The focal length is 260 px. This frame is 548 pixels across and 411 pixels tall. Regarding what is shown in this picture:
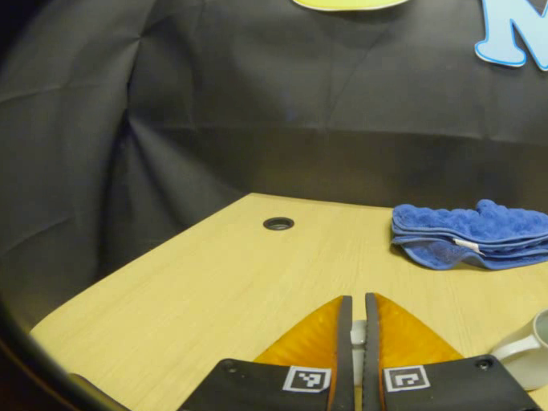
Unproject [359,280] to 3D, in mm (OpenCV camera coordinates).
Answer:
(102, 111, 303)

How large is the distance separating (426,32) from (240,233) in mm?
580

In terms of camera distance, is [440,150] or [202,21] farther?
[202,21]

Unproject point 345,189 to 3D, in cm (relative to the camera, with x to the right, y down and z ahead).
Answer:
(15.7, -3.9, 55.1)

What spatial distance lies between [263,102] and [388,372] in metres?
0.561

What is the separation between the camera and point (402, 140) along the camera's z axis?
0.446 m

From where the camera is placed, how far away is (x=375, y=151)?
480 millimetres

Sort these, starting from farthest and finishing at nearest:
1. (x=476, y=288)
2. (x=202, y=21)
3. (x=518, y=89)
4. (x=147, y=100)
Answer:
(x=147, y=100), (x=202, y=21), (x=518, y=89), (x=476, y=288)

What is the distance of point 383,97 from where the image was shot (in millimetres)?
430

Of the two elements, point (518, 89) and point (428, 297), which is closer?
point (428, 297)

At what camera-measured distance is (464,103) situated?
36.1cm

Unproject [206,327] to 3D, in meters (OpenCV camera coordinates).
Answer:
(-0.080, 0.141, 0.235)

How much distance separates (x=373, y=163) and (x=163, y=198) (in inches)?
21.76

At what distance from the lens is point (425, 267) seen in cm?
30.7

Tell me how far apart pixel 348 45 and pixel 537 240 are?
0.551 meters

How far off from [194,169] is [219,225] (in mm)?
246

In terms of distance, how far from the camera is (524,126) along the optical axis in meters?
0.310

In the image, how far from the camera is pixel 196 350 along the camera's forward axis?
0.670 feet

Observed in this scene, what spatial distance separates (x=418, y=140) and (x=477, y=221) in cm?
21.8

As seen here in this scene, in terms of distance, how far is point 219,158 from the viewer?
62.9 cm

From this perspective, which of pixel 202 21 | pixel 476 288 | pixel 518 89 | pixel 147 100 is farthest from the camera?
pixel 147 100

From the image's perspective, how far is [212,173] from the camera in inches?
25.97

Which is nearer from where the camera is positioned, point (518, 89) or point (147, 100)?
point (518, 89)
